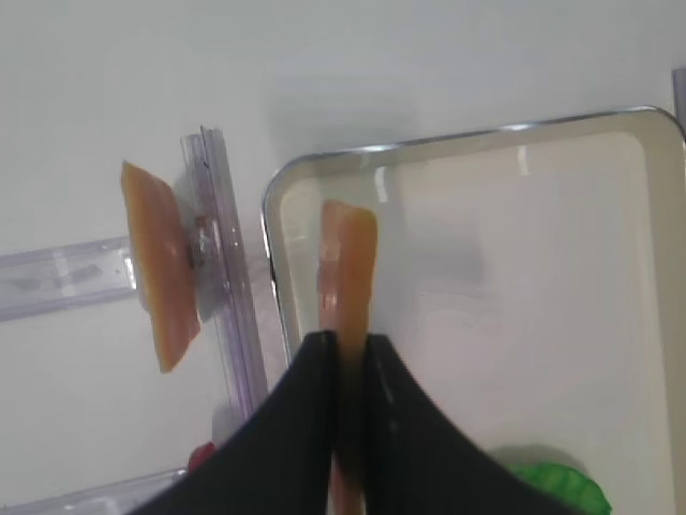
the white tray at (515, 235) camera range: 33 centimetres.
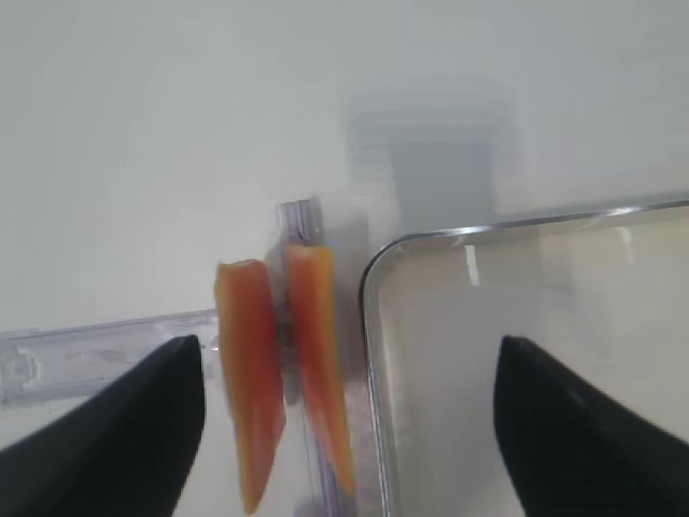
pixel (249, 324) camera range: 20 centimetres.
